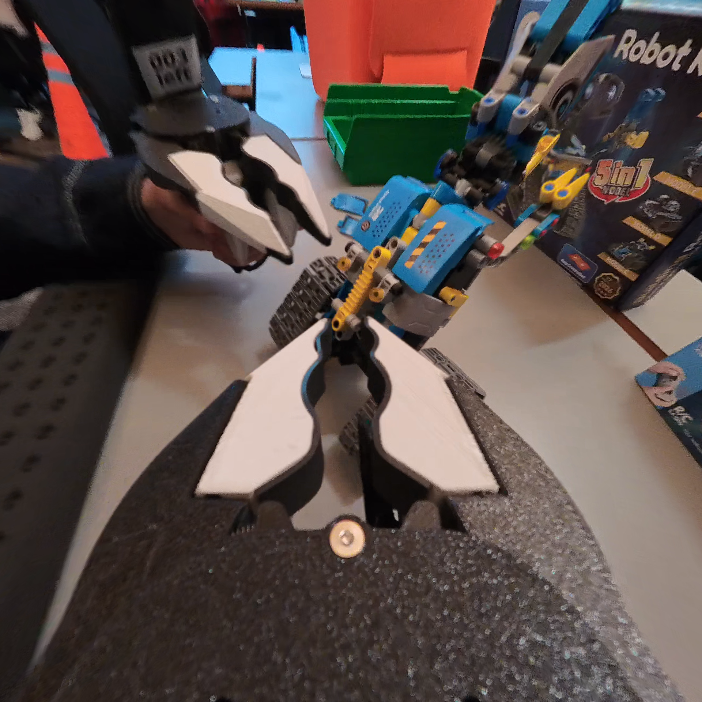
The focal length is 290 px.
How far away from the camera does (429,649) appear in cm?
4.0

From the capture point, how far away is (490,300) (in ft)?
1.13

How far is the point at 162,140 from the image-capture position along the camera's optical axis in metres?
0.18

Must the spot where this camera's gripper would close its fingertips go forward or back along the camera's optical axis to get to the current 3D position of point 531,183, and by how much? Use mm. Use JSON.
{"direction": "forward", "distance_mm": 250}

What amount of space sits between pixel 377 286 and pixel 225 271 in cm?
25.1

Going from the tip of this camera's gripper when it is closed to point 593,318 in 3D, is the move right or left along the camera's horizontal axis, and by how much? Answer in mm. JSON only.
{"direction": "right", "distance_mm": 276}

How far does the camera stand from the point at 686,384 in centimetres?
24.5

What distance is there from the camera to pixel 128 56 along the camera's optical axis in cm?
17.8

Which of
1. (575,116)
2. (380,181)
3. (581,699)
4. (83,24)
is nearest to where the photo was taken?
(581,699)

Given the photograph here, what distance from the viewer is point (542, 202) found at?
168mm

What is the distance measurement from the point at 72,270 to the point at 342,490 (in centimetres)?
33.4

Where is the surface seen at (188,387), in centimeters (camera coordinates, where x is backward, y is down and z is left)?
(-25.0, 3.1, 13.8)

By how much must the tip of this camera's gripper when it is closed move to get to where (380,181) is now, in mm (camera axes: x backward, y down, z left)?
(-368, -283, -53)

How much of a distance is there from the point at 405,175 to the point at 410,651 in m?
0.60

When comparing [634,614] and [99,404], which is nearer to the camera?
[634,614]

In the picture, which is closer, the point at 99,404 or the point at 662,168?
the point at 99,404

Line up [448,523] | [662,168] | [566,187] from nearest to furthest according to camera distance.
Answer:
[448,523], [566,187], [662,168]

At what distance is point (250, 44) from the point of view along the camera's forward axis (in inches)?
92.98

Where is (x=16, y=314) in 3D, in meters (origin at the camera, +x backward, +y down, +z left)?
(-0.303, -0.037, 0.344)

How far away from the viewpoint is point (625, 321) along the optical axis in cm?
33.5

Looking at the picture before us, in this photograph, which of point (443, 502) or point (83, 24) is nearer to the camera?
point (443, 502)

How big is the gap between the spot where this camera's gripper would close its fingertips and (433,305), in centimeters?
5.1

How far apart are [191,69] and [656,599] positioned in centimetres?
45.0

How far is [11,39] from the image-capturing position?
1.92 m

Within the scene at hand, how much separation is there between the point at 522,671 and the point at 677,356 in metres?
0.34

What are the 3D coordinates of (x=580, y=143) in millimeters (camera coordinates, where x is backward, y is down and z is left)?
(-329, -232, -256)

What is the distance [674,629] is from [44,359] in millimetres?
464
